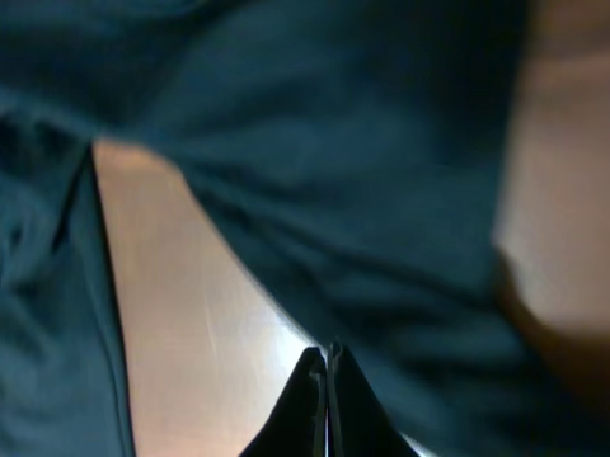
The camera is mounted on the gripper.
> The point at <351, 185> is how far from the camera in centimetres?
17.6
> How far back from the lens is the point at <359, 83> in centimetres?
16.4
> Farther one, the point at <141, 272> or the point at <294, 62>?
point at <141, 272>
